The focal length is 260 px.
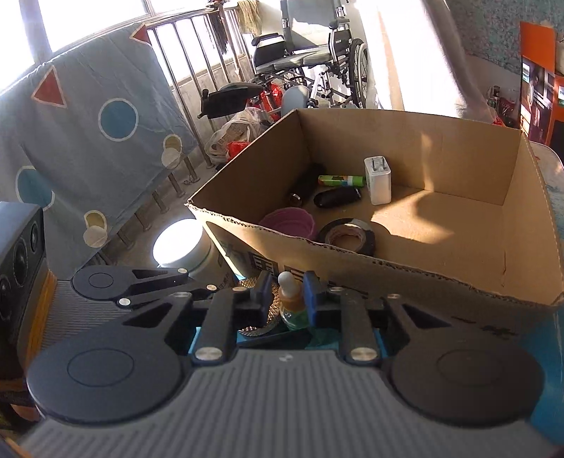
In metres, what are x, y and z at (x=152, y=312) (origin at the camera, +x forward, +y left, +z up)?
(0.075, 0.044, -0.032)

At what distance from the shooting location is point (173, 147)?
1357 mm

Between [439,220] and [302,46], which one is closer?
[439,220]

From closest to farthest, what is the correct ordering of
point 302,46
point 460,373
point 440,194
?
point 460,373, point 440,194, point 302,46

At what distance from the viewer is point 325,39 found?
1.387 metres

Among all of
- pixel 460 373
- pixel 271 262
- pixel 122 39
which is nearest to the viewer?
pixel 460 373

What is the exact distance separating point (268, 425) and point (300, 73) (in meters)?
1.746

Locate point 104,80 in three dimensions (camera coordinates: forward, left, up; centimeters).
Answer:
(91.9, 86.2, 64.6)

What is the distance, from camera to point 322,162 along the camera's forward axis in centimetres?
39.9

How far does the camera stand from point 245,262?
260 millimetres

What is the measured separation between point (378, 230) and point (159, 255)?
0.241 metres

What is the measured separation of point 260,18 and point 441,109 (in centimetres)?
164.4

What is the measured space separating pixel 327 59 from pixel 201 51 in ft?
2.828

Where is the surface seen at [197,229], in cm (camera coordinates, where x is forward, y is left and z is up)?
(21.9, 7.6, -1.2)

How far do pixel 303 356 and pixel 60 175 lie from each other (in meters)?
1.280

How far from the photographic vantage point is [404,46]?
87.9cm

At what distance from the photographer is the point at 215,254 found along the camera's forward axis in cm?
23.0

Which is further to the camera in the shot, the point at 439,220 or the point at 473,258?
the point at 439,220

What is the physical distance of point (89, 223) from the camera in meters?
0.998

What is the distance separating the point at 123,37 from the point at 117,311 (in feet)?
4.731

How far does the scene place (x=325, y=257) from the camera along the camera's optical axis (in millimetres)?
171

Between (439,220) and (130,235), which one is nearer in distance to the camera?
(439,220)

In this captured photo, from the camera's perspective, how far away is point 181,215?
1.343 metres
